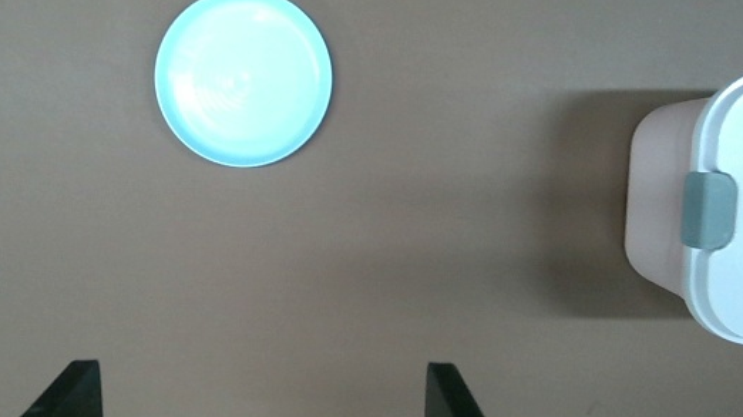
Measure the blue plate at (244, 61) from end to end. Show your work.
Physical size ≈ 18.5 cm
Edges: (180, 14), (306, 140)
Size in the image = √((306 - 180)² + (140 - 14)²) = 178 px
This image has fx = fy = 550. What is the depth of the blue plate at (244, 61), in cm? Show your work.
Distance = focal length · physical size / size in the image = 550 · 18.5 / 178 = 57.2 cm
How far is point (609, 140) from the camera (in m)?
0.606
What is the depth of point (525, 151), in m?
0.606
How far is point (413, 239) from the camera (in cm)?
61.4
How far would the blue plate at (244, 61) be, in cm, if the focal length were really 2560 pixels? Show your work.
Distance = focal length · physical size / size in the image = 2560 · 18.5 / 178 = 266.1 cm
